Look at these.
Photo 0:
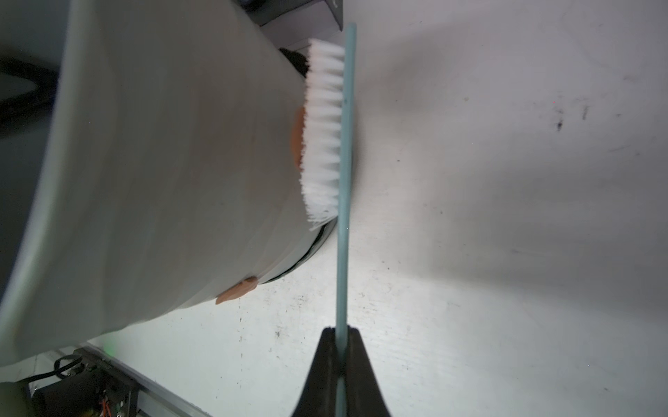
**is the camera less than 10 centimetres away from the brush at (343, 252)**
yes

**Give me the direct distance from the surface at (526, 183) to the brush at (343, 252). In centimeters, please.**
Looks like 14.6 centimetres.

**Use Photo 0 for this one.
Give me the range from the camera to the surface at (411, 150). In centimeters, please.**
The camera is 19.0 centimetres from the surface at (411, 150).

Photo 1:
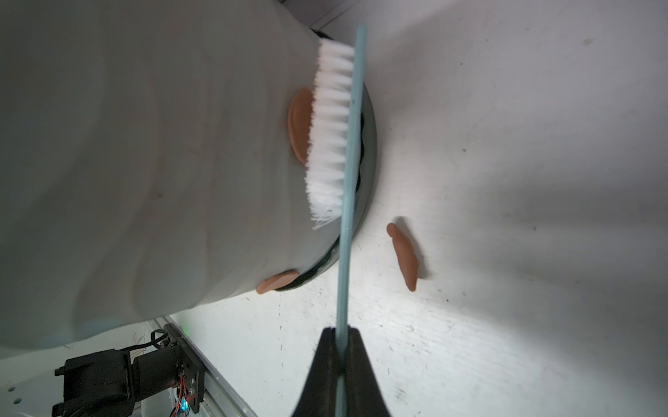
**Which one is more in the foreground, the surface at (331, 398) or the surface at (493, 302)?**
The surface at (331, 398), I think.

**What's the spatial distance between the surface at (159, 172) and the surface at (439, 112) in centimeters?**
It's about 14.7 centimetres.

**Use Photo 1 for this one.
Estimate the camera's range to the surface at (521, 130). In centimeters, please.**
Approximately 11.9 centimetres.

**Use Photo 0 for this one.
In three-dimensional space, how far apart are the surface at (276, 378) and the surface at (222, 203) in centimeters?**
roughly 20.4 centimetres

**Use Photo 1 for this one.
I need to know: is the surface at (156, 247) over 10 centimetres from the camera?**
no

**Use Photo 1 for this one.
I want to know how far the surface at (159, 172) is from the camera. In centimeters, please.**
Looks like 7.2 centimetres.

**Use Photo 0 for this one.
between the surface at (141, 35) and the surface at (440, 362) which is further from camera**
The surface at (440, 362) is deeper.

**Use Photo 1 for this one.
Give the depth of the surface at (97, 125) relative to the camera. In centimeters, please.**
Roughly 6.0 centimetres from the viewpoint.

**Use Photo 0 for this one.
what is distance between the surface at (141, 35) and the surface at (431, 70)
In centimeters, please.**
Roughly 19.2 centimetres in a straight line.

